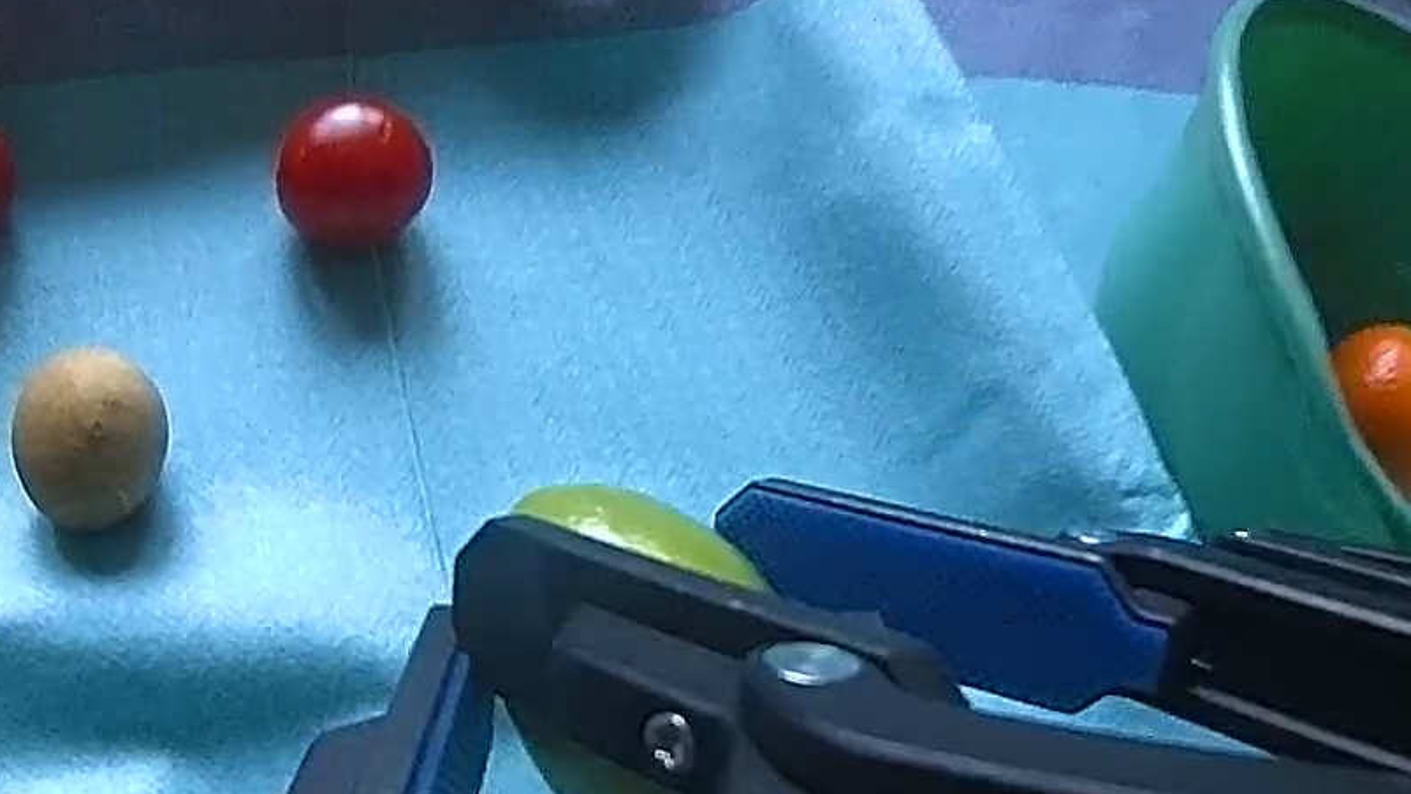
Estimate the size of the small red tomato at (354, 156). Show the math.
True span ~ 2.7 cm
Edges: (354, 97), (354, 247)
Span in the image = 247 - 97 = 150 px
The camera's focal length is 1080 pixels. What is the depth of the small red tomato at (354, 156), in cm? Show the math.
Depth = focal length * true span / span in the image = 1080 * 2.7 / 150 = 19.4 cm
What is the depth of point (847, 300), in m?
0.206
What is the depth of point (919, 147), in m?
0.204
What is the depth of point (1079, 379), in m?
0.184
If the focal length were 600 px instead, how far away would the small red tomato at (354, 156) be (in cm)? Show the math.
Depth = focal length * true span / span in the image = 600 * 2.7 / 150 = 10.8 cm
